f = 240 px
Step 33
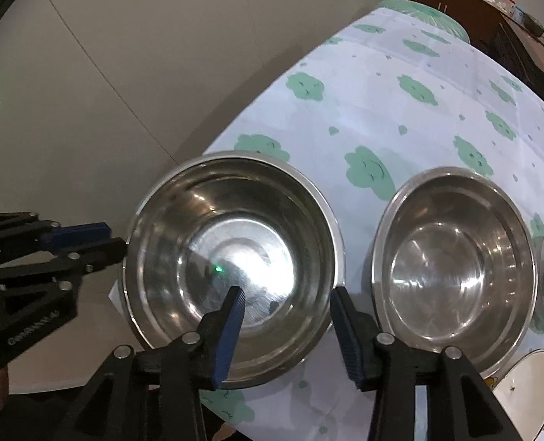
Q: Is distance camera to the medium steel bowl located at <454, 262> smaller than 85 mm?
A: No.
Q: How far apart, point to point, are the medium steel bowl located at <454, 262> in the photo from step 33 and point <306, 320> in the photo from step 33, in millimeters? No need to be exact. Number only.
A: 158
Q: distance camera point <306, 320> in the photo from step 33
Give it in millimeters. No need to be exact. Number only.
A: 156
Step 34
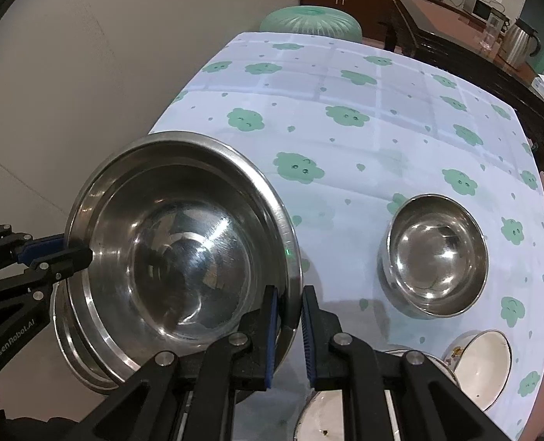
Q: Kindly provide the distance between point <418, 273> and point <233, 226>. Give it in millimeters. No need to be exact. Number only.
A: 189
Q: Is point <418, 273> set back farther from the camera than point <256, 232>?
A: Yes.
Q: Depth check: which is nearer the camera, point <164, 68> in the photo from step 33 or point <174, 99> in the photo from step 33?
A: point <164, 68> in the photo from step 33
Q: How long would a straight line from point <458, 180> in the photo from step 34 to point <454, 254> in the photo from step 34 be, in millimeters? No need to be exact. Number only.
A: 146
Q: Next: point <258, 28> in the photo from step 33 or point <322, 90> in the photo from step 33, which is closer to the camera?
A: point <322, 90> in the photo from step 33
